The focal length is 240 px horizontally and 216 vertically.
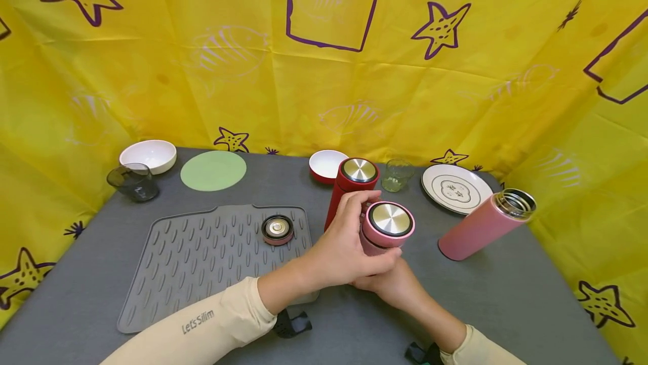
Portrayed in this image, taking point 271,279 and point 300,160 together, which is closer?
point 271,279

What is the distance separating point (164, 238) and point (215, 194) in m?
0.142

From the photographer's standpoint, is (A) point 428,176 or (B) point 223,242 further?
(A) point 428,176

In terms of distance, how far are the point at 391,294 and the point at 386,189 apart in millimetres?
337

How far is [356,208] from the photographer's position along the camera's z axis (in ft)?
0.987

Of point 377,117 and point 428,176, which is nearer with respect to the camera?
point 377,117

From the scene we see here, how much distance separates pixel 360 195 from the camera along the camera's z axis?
312mm

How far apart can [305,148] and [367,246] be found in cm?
41.6

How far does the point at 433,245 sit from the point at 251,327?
0.425m

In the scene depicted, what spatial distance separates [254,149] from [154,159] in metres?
0.247

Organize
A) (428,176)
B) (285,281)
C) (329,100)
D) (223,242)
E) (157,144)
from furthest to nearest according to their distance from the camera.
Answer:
(428,176), (157,144), (329,100), (223,242), (285,281)

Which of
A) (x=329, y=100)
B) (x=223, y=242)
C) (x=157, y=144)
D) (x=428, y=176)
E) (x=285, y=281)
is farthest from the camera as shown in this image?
(x=428, y=176)

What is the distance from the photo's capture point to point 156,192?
1.760 ft

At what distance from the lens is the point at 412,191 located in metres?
0.642

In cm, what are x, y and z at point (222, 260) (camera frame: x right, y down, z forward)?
(-20.3, 16.9, 45.3)

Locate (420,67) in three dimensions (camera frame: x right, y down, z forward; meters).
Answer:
(0.196, -0.269, 0.500)

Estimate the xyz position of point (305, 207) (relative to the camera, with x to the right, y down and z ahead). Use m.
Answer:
(-0.055, 0.071, 0.573)

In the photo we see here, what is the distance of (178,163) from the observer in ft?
2.003

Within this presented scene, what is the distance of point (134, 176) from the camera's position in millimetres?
522

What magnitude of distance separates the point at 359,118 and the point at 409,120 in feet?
0.452

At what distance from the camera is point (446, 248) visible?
523mm

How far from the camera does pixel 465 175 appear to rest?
2.127 feet

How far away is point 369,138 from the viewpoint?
65.8cm
